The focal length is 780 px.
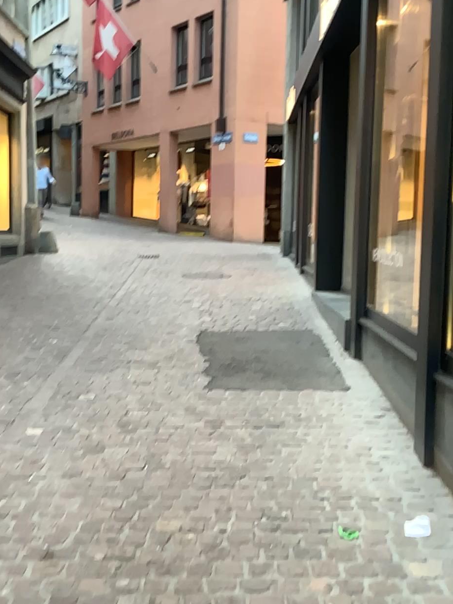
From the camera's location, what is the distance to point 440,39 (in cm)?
346

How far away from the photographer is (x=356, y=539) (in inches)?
117

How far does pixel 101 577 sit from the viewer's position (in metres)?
2.67

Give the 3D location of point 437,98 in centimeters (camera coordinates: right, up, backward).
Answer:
(92, 89, -343)

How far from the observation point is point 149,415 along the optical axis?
4.54 m

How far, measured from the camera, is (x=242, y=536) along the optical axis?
298 cm

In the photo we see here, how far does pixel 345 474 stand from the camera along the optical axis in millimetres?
3625

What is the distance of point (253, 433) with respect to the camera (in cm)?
421

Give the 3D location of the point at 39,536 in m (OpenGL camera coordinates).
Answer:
(-0.71, -0.89, -2.97)

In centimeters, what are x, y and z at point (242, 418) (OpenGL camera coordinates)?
(9, -66, -446)

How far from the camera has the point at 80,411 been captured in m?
4.60

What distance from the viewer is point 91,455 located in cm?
386
